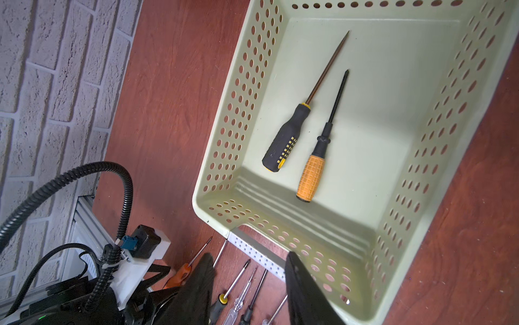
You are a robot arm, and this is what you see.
Question: Find the left/right offset of the yellow screwdriver near (310, 176) relative to the tips of the gripper.
(a) right: 7.0 centimeters
(b) left: 7.0 centimeters
Answer: a

Question: How much further along its pointing direction must the tool tip go to reach the level of the yellow screwdriver near (310, 176)?
(a) 25.7 centimeters
(b) 13.1 centimeters
(c) 3.4 centimeters
(d) 6.7 centimeters
Answer: b

